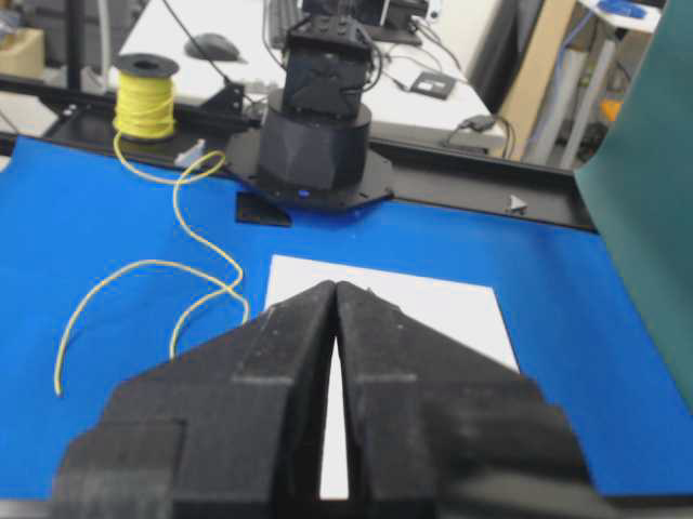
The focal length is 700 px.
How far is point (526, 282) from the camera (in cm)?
63.3
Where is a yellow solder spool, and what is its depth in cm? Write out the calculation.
Location: (146, 95)
Endpoints: (144, 141), (147, 54)
Size in the image = √((147 - 144)² + (141 - 54)²) = 87 px
Actual size ≈ 9.2 cm
Depth = focal length × actual size / size in the image = 700 × 9.2 / 87 = 74.0 cm
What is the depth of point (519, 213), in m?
0.751
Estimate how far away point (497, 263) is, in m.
0.651
